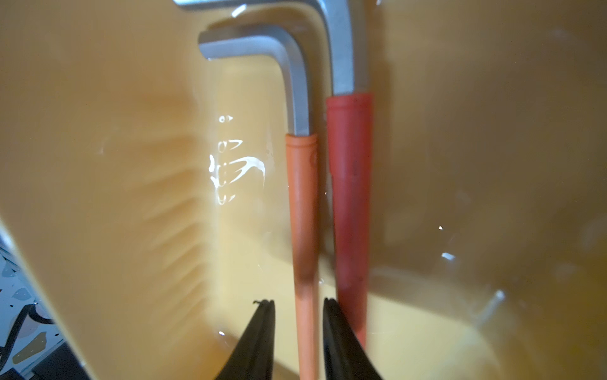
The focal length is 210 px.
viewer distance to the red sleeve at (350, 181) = 66 millimeters
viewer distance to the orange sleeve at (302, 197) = 77 millimeters
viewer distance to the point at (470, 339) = 84 millimeters
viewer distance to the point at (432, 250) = 77 millimeters
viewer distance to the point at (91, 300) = 80 millimeters
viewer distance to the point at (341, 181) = 66 millimeters
